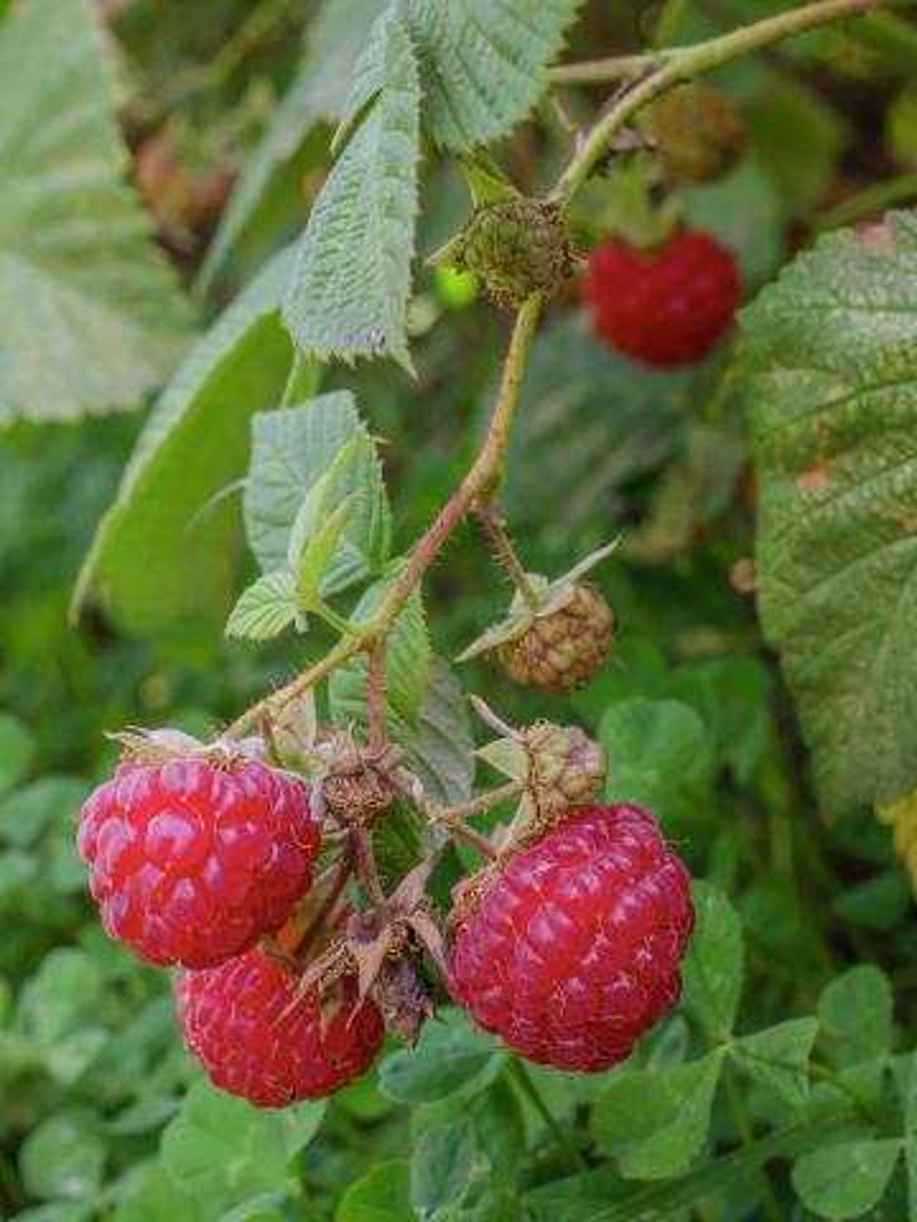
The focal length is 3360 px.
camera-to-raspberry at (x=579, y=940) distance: 10in
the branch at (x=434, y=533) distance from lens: 10in
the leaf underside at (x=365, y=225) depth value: 10in
